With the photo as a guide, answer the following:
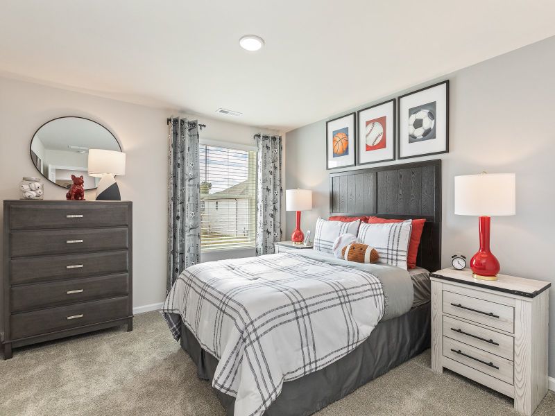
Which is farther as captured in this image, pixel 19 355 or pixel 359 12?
pixel 19 355

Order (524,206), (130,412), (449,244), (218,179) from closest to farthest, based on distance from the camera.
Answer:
(130,412), (524,206), (449,244), (218,179)

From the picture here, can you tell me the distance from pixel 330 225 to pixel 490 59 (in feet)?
6.70

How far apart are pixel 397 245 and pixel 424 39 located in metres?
1.62

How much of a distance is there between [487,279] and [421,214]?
913 mm

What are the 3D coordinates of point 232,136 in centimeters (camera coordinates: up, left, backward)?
(106, 66, -428)

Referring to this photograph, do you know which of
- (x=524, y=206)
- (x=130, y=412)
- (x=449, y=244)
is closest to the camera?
(x=130, y=412)

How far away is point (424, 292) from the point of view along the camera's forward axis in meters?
2.51

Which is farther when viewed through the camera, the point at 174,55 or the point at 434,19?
the point at 174,55

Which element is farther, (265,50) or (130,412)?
(265,50)

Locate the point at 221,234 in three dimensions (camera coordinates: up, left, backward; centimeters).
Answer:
(-39, 82, -425)

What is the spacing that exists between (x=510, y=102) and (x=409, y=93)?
896mm

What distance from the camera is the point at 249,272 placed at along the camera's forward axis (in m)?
2.35

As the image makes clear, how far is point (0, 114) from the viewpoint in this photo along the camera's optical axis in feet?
9.07

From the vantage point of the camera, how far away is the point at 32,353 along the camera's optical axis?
2.53 m

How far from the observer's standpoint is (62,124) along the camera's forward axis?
3.04 m

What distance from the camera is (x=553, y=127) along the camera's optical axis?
2.07m

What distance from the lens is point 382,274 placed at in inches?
87.7

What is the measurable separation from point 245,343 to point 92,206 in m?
2.20

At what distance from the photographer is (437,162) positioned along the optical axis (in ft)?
8.90

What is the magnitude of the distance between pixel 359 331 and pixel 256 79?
2377 mm

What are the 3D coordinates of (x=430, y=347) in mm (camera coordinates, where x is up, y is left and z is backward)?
(-1261, -1387, -2617)

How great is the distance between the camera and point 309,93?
10.4 ft
